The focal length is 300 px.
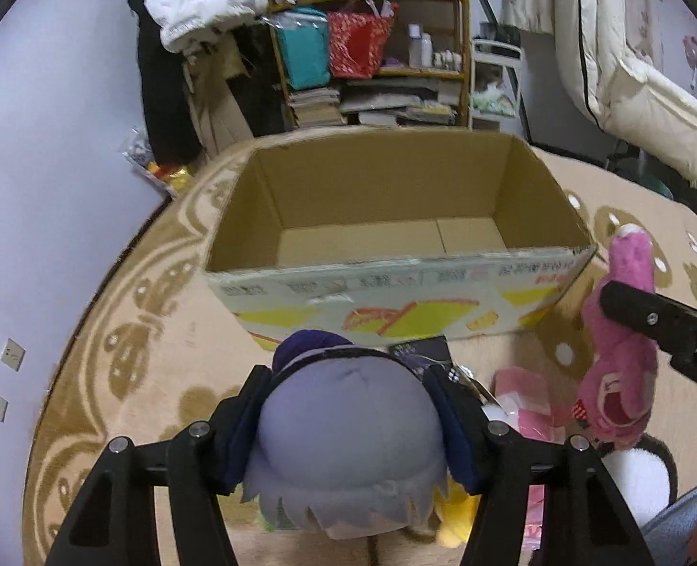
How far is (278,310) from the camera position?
0.181 metres

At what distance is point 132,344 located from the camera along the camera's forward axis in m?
0.265

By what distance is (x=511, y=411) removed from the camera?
16.0 cm

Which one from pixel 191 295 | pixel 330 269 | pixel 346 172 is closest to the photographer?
pixel 330 269

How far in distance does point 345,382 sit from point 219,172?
533 mm

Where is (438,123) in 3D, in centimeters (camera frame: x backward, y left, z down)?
(-100.9, -35.5, -63.3)

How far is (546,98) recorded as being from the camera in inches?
36.83

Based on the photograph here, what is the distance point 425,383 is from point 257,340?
15.7cm

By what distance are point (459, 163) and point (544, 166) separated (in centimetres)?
8.5

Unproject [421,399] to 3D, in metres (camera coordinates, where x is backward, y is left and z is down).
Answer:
(-0.087, -0.023, 0.037)

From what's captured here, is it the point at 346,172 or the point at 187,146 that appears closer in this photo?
the point at 346,172

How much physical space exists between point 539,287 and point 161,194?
140.9 centimetres

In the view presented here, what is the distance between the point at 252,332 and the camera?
0.686 ft

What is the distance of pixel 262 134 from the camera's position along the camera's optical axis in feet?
3.464

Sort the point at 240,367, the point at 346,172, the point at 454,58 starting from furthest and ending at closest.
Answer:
1. the point at 454,58
2. the point at 346,172
3. the point at 240,367

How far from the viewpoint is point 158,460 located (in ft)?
0.197

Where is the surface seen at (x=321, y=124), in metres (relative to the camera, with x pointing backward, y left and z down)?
(-1.036, 0.103, -0.621)

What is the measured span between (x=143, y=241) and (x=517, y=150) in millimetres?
519

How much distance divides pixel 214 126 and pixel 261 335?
1.078 m

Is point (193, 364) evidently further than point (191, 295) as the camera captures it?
No

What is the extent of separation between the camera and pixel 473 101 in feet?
2.832

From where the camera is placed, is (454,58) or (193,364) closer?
(193,364)

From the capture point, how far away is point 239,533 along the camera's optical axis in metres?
0.145
